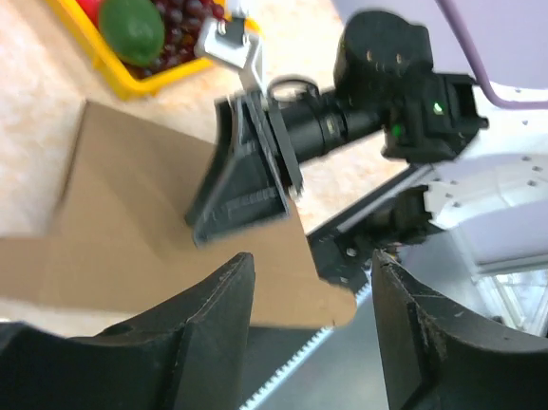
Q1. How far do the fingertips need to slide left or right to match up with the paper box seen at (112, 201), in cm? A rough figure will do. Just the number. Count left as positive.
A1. 18

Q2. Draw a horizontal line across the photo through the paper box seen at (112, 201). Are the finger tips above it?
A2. no

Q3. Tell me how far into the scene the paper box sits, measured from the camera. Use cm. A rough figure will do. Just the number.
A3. 33

